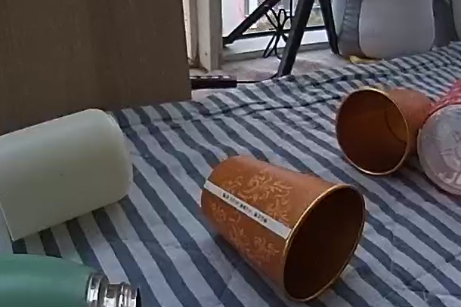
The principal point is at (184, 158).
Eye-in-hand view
<question>In the camera's frame, with x right, y down, z forward, what is the (x, y, z) position of the orange patterned paper cup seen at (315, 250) in mm?</question>
<answer>78, 52, 282</answer>
